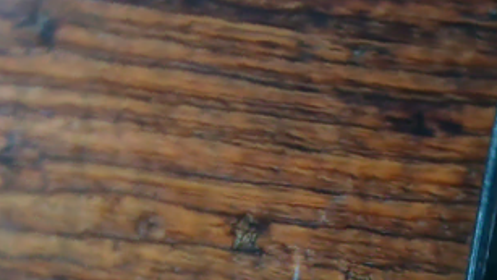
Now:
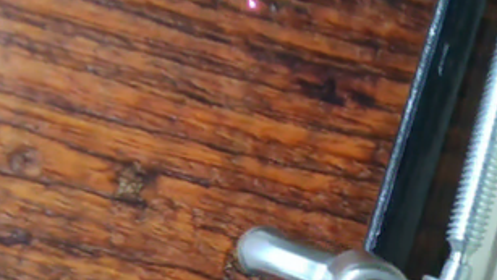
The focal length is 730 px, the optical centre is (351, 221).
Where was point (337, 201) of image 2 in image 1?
[437, 226]
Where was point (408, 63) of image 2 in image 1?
[491, 87]
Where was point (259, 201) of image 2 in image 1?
[365, 235]
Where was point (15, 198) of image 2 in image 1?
[145, 260]
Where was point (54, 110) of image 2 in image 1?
[169, 176]
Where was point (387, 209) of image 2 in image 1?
[492, 236]
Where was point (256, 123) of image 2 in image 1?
[353, 163]
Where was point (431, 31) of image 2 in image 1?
out of view
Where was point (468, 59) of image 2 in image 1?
out of view
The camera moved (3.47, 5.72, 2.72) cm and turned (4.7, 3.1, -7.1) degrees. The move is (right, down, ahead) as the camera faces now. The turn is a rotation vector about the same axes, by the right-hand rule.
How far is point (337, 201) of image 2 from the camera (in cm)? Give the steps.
In image 1: (437, 226)
Lens distortion: small
Corrected for the turn = (437, 226) rotated by (-4.7, -3.1, 7.1) degrees = (393, 294)
Shift in y = 294 - 201 = 93 px
Pixels from centre = 294 - 221 = 73 px
Depth = (focal length * move down - pixels from centre * move ahead) / shift = (730 * 5.72 - 73 * 2.72) / 93 = (4175.6 - 198.56) / 93 = 3977.04 / 93 = 42.8 cm
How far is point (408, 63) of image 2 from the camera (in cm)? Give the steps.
In image 1: (491, 87)
Lens distortion: small
Corrected for the turn = (491, 87) rotated by (-4.7, -3.1, 7.1) degrees = (461, 164)
Shift in y = 164 - 63 = 101 px
Pixels from centre = 164 - 221 = -57 px
Depth = (focal length * move down - pixels from centre * move ahead) / shift = (730 * 5.72 - (-57) * 2.72) / 101 = (4175.6 - (-155.04)) / 101 = 4330.64 / 101 = 42.9 cm
